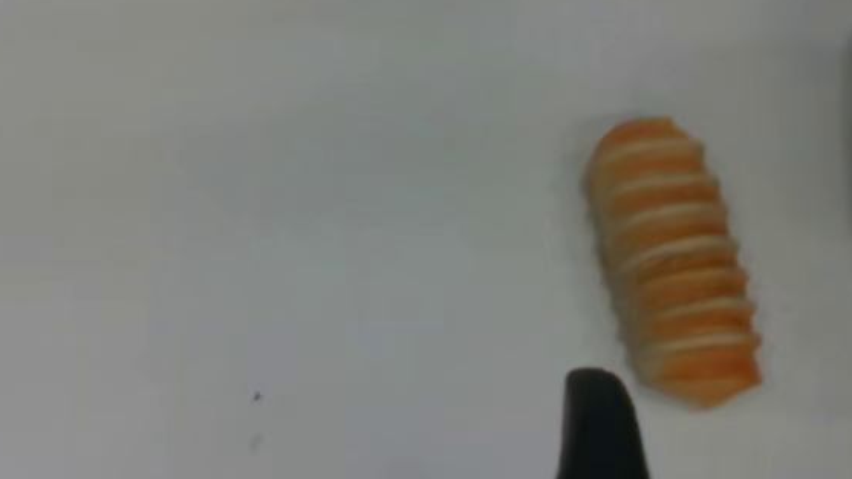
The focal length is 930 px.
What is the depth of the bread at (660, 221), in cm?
46.5
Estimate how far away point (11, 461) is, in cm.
44.7
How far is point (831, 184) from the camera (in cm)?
50.6
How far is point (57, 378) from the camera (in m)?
0.46
